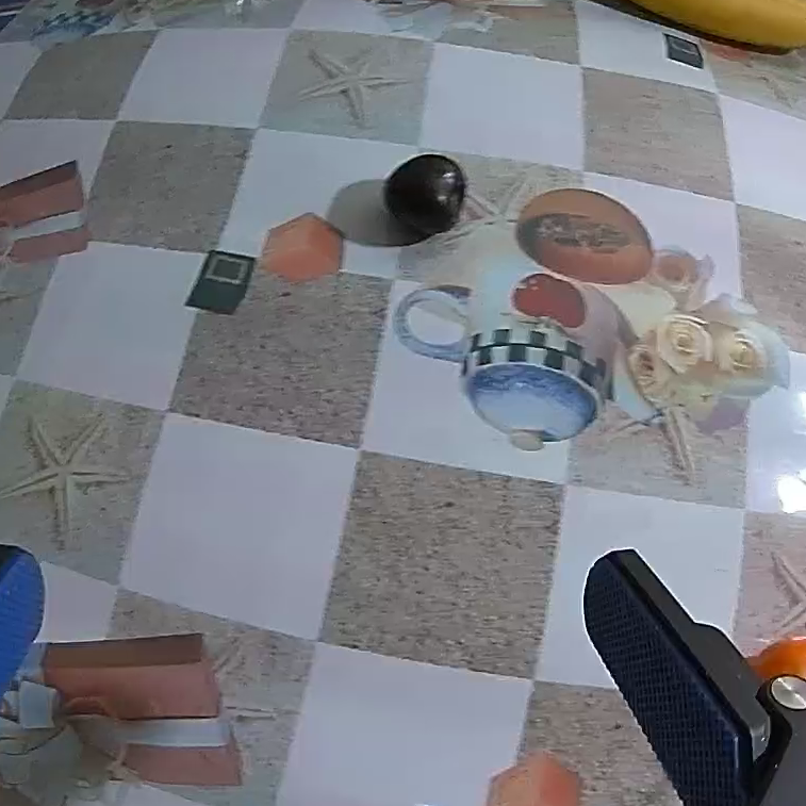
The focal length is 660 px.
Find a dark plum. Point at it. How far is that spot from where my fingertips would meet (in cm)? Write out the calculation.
Where the fingertips would meet: at (306, 529), depth ≈ 13.1 cm
Dark plum: at (426, 214), depth ≈ 22.0 cm
Ahead = object depth − fingertip depth = 22.0 − 13.1 = 8.9 cm
Right of the fingertips ≈ 4.1 cm
Down from the fingertips ≈ -8.5 cm
Total distance = √(ahead² + right² + down²) = √(8.9² + 4.1² + (-8.5)²) = 13.0 cm
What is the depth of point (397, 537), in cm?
19.6
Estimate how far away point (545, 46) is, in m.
0.263
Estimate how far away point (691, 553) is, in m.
0.178
